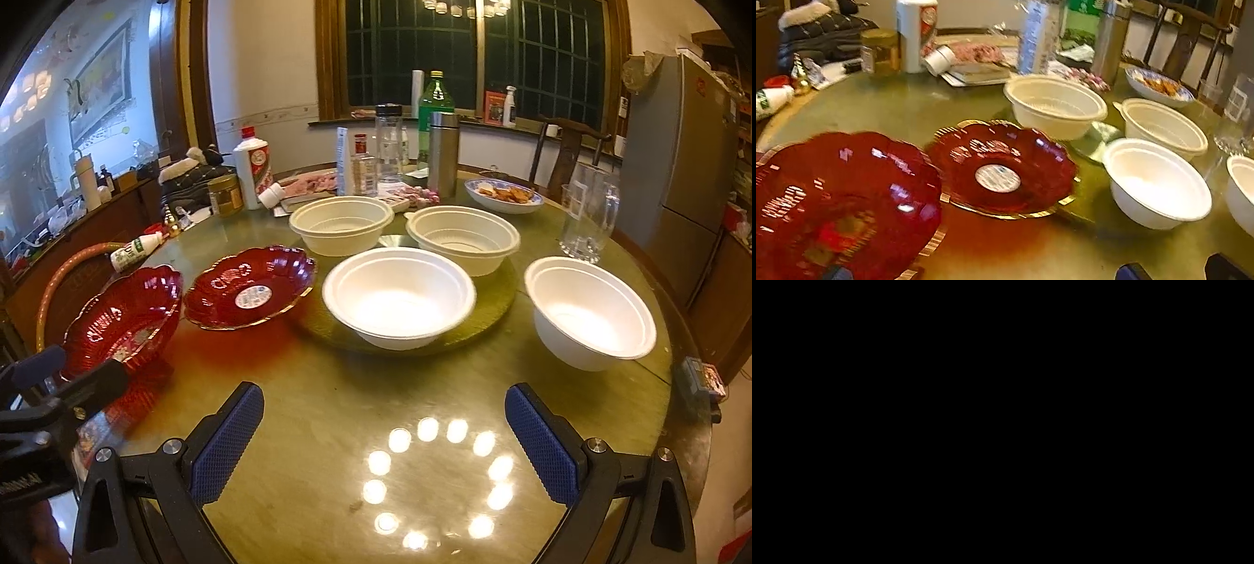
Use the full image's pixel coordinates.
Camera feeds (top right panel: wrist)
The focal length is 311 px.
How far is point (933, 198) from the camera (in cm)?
24.9
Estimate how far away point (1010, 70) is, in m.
0.615
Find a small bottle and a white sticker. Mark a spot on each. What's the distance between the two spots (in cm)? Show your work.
Small bottle: at (758, 105), depth: about 43.3 cm
White sticker: at (1004, 173), depth: about 34.4 cm
Difference in the image plane: about 43.9 cm
Depth difference = 43.3 - 34.4 = 8.9 cm
Distance = sqrt(difference in the image plane^2 + depth difference^2) = sqrt(43.9^2 + 8.9^2) = 44.8 cm
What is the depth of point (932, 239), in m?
0.208
